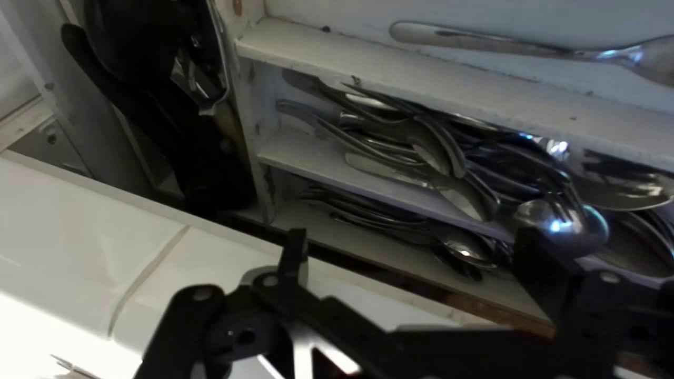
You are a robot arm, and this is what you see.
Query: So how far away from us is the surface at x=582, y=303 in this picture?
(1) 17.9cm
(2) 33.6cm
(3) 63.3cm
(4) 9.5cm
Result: (4) 9.5cm
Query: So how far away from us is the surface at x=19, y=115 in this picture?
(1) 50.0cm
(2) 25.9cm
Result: (2) 25.9cm
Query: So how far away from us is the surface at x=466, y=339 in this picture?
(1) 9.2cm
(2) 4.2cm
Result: (1) 9.2cm
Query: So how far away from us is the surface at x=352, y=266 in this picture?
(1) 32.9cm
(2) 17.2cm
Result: (1) 32.9cm
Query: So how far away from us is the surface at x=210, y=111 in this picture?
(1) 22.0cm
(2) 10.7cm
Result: (1) 22.0cm
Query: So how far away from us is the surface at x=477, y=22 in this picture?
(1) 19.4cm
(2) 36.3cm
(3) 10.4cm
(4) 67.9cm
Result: (1) 19.4cm
